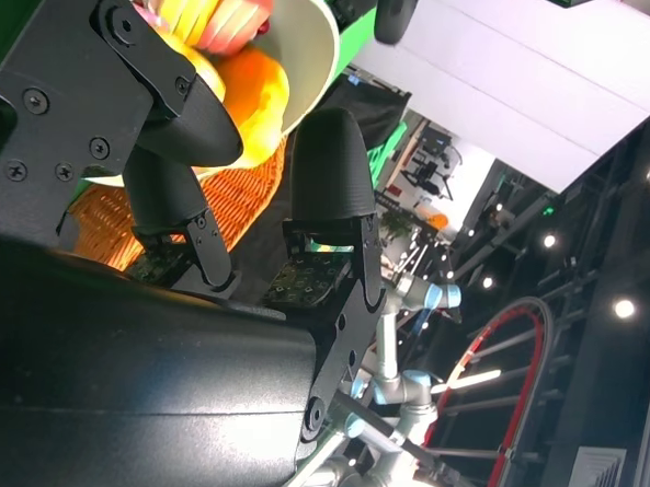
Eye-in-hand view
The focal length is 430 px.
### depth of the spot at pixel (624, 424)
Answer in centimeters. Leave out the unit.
281

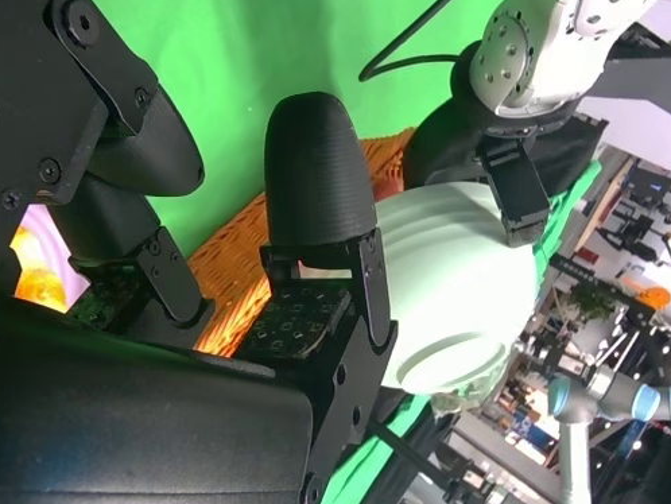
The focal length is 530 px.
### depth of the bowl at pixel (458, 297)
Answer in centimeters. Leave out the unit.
37

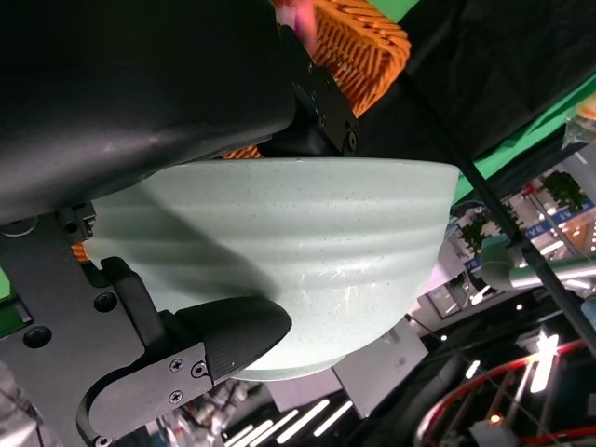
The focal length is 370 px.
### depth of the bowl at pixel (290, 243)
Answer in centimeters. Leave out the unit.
10

